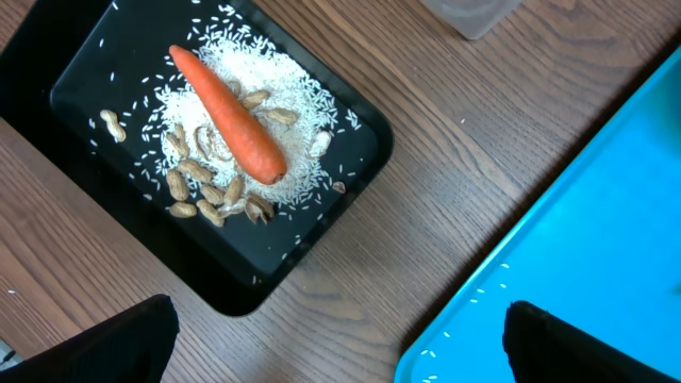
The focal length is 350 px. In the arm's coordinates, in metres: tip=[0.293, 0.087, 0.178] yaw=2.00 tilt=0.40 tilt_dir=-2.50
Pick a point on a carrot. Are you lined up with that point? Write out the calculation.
Carrot: at (259, 155)
Where the gripper would land: (360, 221)
Offset right in the picture ≈ -0.069 m
Offset up in the picture ≈ 0.049 m
Picture right, in the arm's axes = (cos(yaw), sin(yaw)) = (cos(2.00), sin(2.00)) = (-0.416, 0.909)
Picture up, in the arm's axes = (-sin(yaw), cos(yaw)) = (-0.909, -0.416)
Move = offset right × picture right + offset up × picture up = -0.069 × (-0.416, 0.909) + 0.049 × (-0.909, -0.416) = (-0.016, -0.083) m
Goal = tip + move = (0.293, 0.087) + (-0.016, -0.083) = (0.277, 0.004) m
Distance to move = √((-0.016)² + (-0.083)²) = 0.085 m
Lined up (within 0.02 m)? 0.085 ≥ 0.02, so no
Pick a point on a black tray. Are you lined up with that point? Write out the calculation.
Black tray: at (57, 88)
Where the gripper would land: (360, 221)
Offset right in the picture ≈ -0.256 m
Offset up in the picture ≈ 0.105 m
Picture right, in the arm's axes = (cos(yaw), sin(yaw)) = (cos(2.00), sin(2.00)) = (-0.416, 0.909)
Picture up, in the arm's axes = (-sin(yaw), cos(yaw)) = (-0.909, -0.416)
Move = offset right × picture right + offset up × picture up = -0.256 × (-0.416, 0.909) + 0.105 × (-0.909, -0.416) = (0.011, -0.276) m
Goal = tip + move = (0.293, 0.087) + (0.011, -0.276) = (0.304, -0.189) m
Distance to move = √(0.011² + (-0.276)²) = 0.276 m
Lined up (within 0.02 m)? 0.276 ≥ 0.02, so no
